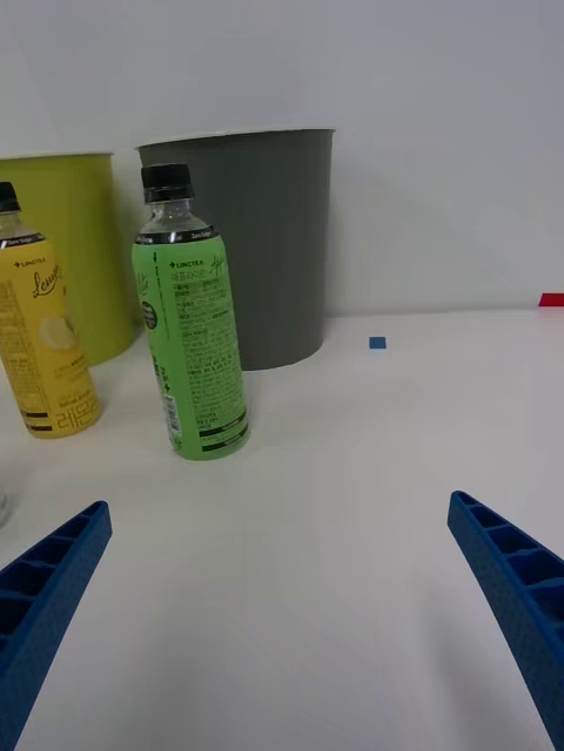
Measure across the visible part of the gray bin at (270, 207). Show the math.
Real size: about 22.6 cm
Opposite edges: (235, 134), (251, 369)
Size in the image = sqrt((251 - 235)^2 + (369 - 134)^2) = 236 px
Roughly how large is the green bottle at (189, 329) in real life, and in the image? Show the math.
Real size: about 20.5 cm
Opposite edges: (165, 164), (209, 458)
Size in the image = sqrt((209 - 165)^2 + (458 - 164)^2) = 297 px
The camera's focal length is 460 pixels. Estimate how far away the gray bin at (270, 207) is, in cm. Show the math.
Distance from the camera = focal length * real size / size in the image = 460 * 22.6 / 236 = 44.1 cm
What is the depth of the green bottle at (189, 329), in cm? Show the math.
Distance from the camera = focal length * real size / size in the image = 460 * 20.5 / 297 = 31.8 cm
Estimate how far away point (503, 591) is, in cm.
10.7
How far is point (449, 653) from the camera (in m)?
0.20
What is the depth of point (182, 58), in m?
0.53
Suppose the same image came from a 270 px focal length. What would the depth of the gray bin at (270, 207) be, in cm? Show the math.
Distance from the camera = focal length * real size / size in the image = 270 * 22.6 / 236 = 25.9 cm
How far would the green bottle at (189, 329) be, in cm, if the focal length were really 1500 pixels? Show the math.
Distance from the camera = focal length * real size / size in the image = 1500 * 20.5 / 297 = 103.5 cm
